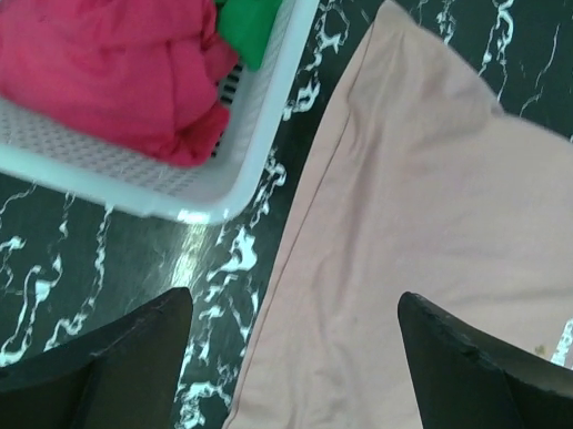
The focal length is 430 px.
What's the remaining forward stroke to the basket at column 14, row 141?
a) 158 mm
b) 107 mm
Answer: a)
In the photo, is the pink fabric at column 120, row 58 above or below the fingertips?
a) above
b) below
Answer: a)
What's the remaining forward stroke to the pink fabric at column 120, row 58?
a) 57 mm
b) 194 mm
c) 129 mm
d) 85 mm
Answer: b)
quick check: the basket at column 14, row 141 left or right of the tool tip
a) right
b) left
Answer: b)
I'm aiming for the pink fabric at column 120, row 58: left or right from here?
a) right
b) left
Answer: b)
